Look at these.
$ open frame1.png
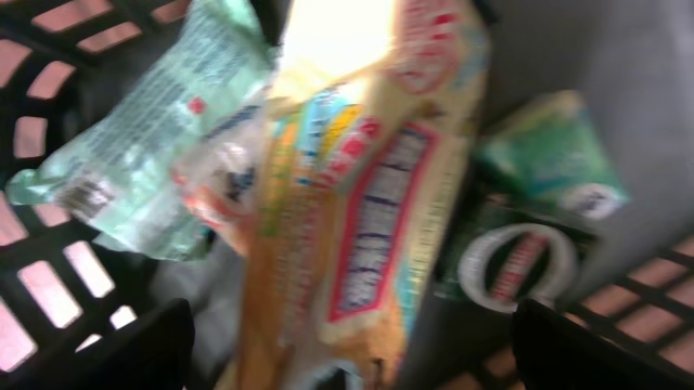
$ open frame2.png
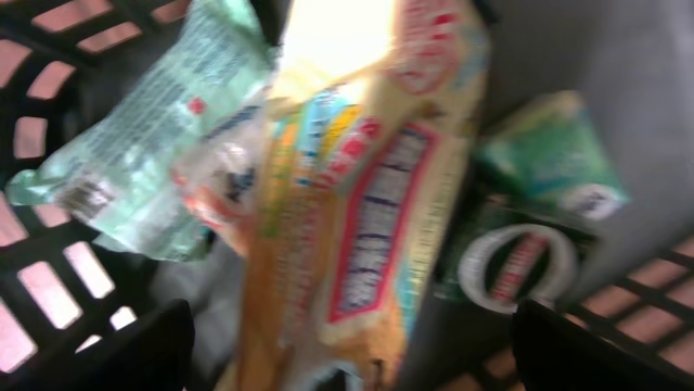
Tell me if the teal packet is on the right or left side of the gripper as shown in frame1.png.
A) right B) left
B
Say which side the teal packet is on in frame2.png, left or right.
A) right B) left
B
